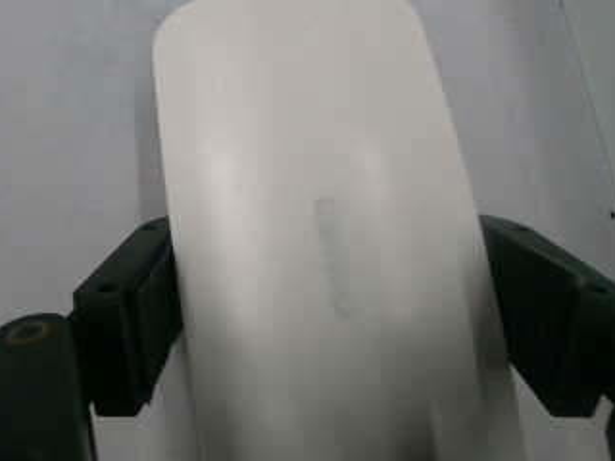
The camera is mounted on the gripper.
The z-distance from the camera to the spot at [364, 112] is 81 mm.
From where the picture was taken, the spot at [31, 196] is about 106 mm away.
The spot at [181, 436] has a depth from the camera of 102 mm.
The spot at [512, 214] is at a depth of 117 mm.
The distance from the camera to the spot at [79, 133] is 110 mm.
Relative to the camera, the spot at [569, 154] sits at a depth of 121 mm.
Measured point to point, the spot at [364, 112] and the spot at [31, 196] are 88 mm apart.
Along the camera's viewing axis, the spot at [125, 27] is 116 mm out.
